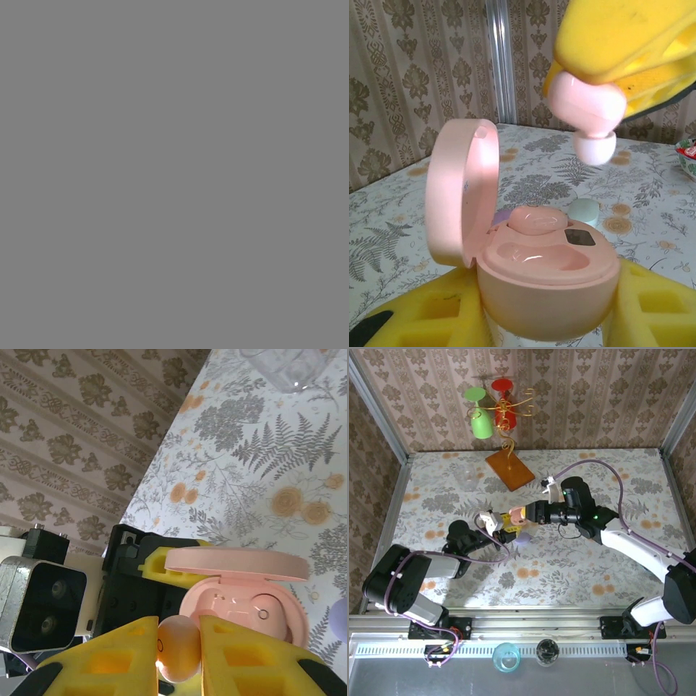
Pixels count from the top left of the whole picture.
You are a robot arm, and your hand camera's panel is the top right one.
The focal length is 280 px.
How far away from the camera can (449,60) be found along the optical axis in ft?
2.25

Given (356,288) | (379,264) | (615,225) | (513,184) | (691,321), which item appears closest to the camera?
(691,321)

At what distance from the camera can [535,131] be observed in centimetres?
76.3

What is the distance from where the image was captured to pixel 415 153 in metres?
0.65

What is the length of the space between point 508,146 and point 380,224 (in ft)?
1.10

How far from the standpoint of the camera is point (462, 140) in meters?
0.07

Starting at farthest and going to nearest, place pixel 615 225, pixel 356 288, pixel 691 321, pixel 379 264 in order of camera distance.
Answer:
1. pixel 615 225
2. pixel 379 264
3. pixel 356 288
4. pixel 691 321

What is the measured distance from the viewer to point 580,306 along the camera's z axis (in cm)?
6.1

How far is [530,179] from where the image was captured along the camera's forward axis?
521 mm

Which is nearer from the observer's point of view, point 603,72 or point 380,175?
point 603,72

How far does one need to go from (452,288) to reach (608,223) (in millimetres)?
347

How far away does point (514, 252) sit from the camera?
0.238ft

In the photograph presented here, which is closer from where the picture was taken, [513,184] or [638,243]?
[638,243]

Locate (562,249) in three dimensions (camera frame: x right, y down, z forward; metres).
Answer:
(0.011, 0.020, 0.073)

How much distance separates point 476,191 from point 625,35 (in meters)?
0.06

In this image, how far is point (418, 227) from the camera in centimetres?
41.5

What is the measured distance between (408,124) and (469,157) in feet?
1.93

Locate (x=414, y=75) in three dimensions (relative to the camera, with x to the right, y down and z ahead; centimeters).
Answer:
(-22.7, -20.7, 61.2)

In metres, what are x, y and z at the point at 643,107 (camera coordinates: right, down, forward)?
(0.046, -0.025, 0.102)

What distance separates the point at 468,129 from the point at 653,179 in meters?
0.48

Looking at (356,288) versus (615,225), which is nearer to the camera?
(356,288)

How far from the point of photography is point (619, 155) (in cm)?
59.1

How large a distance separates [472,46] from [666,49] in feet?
2.46
